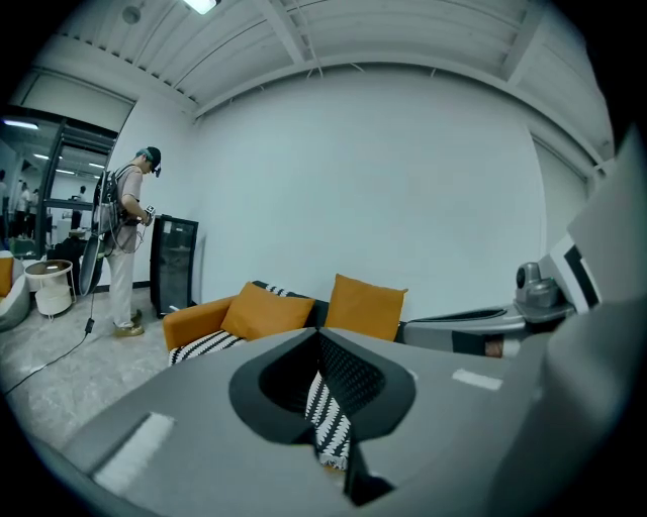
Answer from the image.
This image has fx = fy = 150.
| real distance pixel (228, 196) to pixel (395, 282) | 163.0 cm |
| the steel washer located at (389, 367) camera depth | no steel washer in this image |
